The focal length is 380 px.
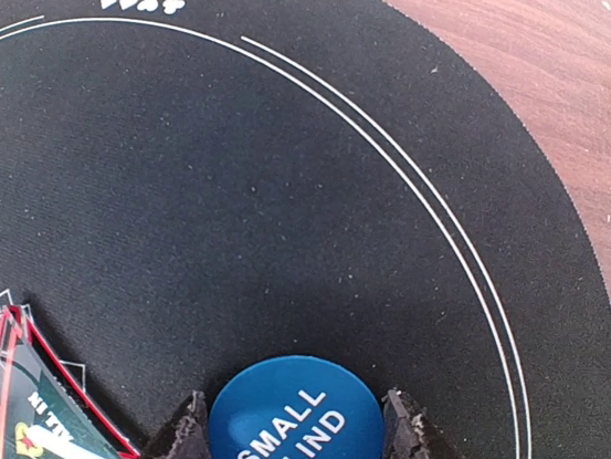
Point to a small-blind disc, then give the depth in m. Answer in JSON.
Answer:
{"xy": [295, 416], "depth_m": 0.090}

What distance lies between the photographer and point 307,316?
10.1 cm

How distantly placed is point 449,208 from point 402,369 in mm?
50

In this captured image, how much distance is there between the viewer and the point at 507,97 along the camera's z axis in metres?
0.120

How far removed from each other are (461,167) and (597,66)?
10.6 cm

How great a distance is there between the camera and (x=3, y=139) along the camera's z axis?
10.9cm

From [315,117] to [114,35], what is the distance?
0.284 feet

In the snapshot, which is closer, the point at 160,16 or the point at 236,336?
the point at 236,336

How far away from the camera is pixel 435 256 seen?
106 mm

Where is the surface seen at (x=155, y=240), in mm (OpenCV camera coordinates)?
(-44, 3, 104)

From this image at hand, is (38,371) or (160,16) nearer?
(38,371)

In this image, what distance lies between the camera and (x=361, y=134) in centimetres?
11.2

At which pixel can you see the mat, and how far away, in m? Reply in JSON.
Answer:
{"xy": [265, 171], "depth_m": 0.109}

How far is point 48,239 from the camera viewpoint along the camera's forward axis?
103 mm

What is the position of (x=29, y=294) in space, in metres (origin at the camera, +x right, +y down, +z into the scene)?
(-0.090, 0.022, 0.099)

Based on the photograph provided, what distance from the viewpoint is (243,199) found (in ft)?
0.352

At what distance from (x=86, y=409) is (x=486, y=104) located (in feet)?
0.540

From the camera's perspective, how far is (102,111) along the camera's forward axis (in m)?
0.112
